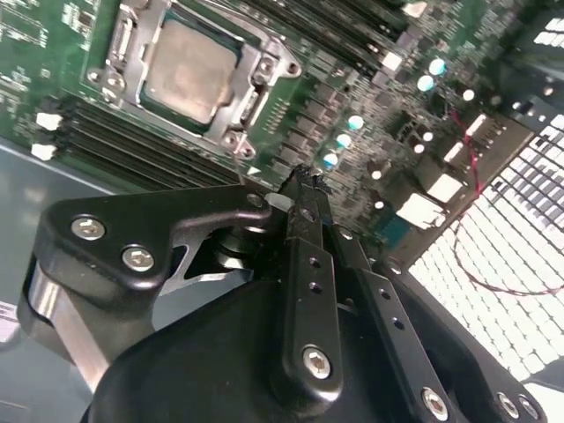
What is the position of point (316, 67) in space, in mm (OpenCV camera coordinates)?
(20, -77, 188)

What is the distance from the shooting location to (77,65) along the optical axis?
190mm

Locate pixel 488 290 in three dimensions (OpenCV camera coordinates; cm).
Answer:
(9.5, 3.7, 15.8)

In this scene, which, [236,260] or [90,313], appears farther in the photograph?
[236,260]

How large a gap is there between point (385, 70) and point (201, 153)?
0.380ft

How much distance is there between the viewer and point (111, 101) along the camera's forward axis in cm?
19.7

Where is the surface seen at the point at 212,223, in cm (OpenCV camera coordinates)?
(-1.8, 0.4, 9.5)

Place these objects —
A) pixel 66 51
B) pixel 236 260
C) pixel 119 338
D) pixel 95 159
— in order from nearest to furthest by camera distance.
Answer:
pixel 119 338 → pixel 236 260 → pixel 66 51 → pixel 95 159

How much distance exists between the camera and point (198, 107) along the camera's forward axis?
193mm

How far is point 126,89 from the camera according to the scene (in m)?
0.191

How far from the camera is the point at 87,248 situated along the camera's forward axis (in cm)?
6.5

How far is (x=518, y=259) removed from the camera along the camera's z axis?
0.151 meters

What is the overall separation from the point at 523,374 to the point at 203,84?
0.634 ft

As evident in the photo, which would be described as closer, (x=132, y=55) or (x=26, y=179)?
(x=132, y=55)

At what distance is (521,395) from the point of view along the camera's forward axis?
8.1 cm

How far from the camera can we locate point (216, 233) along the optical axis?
107mm

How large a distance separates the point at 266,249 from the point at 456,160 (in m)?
0.143

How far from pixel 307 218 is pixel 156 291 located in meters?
0.062

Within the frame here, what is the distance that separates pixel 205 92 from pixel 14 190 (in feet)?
0.406

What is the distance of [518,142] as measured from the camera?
17.6 centimetres

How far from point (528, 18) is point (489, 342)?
15.9cm

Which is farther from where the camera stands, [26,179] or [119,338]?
[26,179]

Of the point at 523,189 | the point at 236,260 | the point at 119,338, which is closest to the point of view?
the point at 119,338
